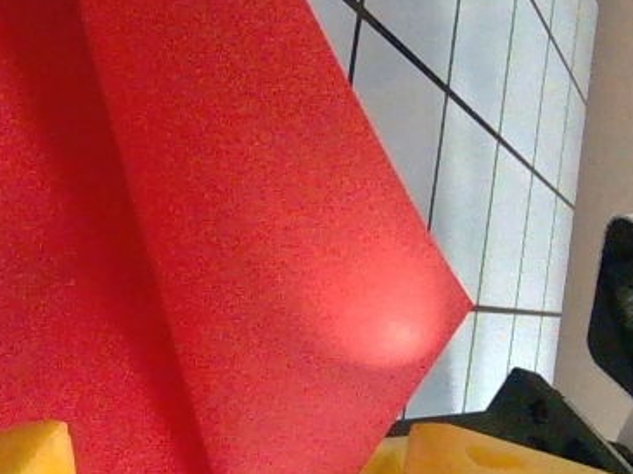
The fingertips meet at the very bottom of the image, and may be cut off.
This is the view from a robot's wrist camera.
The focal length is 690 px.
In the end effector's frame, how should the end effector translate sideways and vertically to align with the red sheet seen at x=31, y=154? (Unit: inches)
1.5 in left, then 0.9 in up

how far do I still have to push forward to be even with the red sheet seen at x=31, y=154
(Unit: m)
0.052 m

